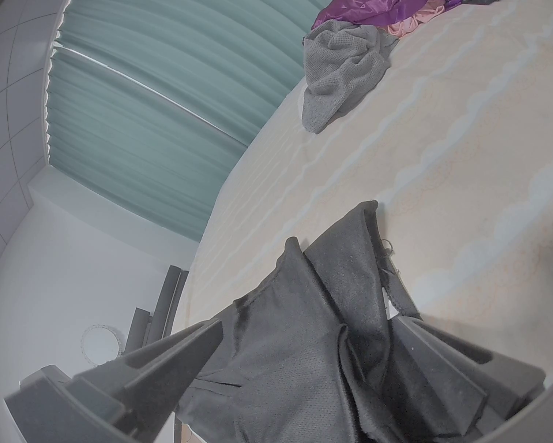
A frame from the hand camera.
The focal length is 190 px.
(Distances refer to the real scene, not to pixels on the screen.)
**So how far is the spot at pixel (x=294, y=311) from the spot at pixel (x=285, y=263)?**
0.051 m

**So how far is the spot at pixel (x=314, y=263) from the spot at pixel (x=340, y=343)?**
0.073 m

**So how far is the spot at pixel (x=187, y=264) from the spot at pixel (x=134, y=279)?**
0.700 m

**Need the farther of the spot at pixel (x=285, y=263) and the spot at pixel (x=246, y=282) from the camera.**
the spot at pixel (x=246, y=282)

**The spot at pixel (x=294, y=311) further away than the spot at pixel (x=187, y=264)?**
no

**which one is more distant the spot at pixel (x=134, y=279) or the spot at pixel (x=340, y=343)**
the spot at pixel (x=134, y=279)

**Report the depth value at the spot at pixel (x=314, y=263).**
0.156 m

